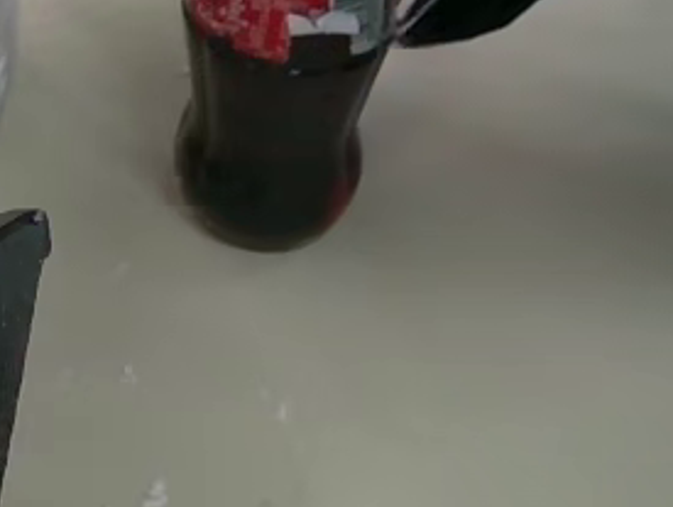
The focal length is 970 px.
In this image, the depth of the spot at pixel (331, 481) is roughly 24.5 centimetres.
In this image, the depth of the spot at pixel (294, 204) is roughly 27.1 centimetres.
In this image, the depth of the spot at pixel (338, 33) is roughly 22.2 centimetres.
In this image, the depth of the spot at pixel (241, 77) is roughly 23.3 centimetres.
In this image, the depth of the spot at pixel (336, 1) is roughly 21.6 centimetres.
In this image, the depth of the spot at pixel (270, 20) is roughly 21.9 centimetres.
